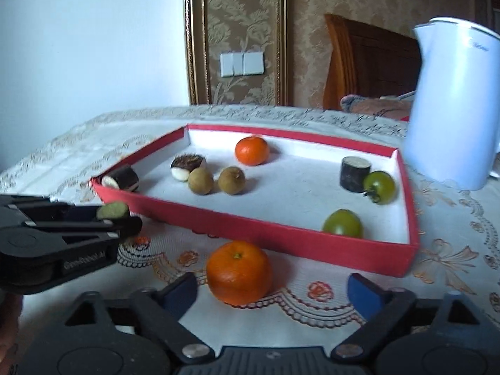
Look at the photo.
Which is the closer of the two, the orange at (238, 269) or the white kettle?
orange
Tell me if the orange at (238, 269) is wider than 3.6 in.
Nope.
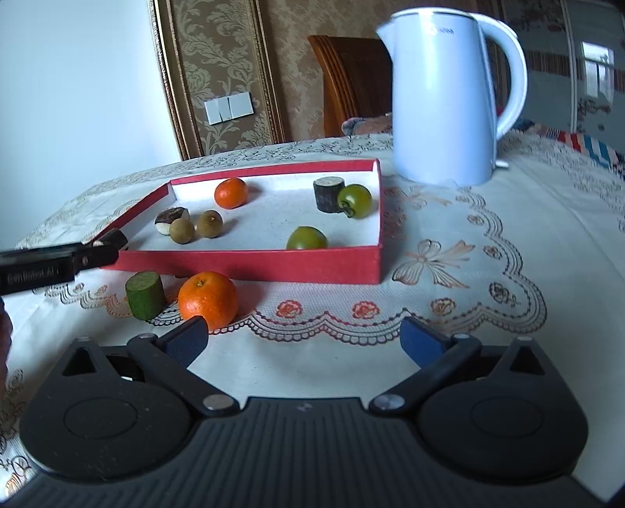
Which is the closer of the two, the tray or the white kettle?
tray
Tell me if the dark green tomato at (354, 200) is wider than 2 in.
Nope.
